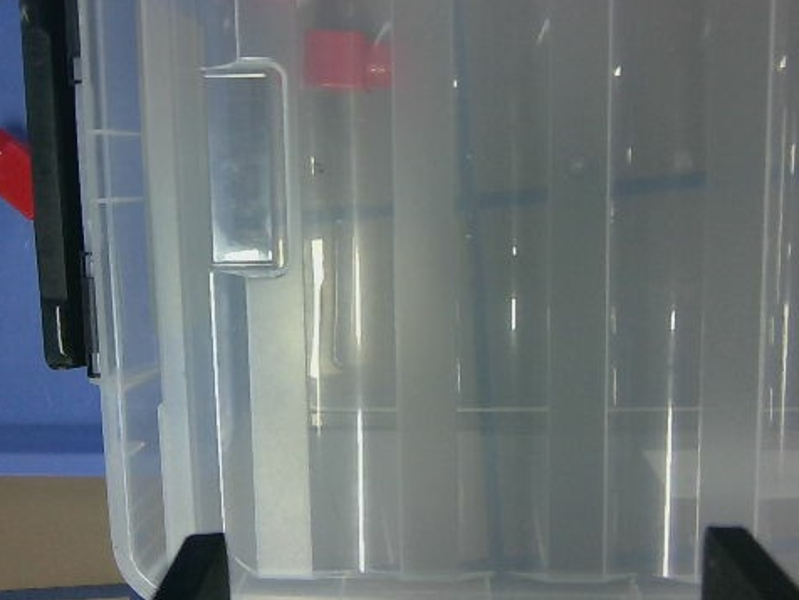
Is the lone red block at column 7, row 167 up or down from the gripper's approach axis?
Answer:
up
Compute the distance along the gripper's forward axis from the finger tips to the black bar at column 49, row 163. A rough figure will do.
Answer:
approx. 18 cm
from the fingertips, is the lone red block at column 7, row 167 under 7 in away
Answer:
no
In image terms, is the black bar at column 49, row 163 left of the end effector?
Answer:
yes
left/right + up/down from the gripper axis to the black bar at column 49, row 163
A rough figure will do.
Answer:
16 cm left and 8 cm up
